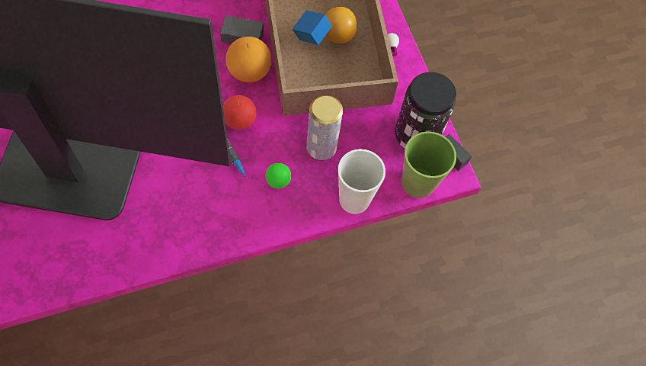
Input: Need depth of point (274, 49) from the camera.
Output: 1.26 m.
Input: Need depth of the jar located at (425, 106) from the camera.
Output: 1.11 m.
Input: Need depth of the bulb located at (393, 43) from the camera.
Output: 1.30 m.
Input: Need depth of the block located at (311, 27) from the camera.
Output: 1.24 m.
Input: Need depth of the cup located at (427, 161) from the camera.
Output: 1.19 m.
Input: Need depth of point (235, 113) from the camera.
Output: 1.19 m.
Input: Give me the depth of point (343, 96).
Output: 1.22 m.
